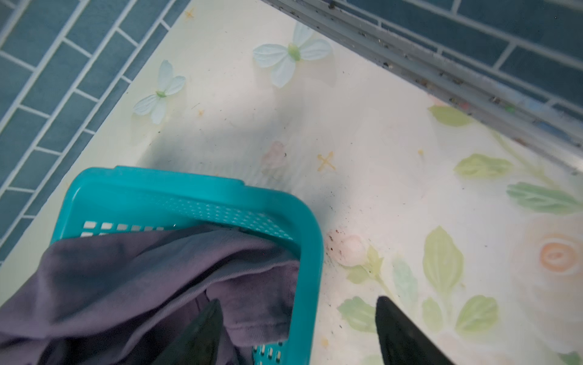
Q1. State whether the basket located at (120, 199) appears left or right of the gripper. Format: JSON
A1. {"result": "left"}

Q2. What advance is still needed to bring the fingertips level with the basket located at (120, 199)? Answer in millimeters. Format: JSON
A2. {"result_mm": 117}

